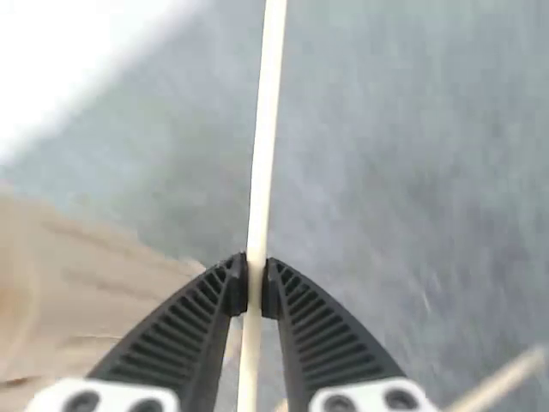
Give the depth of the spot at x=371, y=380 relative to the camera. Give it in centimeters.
8.3 cm, roughly.
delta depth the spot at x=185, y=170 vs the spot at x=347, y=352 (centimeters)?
Approximately 21.5 cm.
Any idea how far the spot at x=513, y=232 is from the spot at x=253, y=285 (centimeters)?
Roughly 15.7 cm.
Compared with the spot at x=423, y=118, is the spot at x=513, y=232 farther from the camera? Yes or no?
No
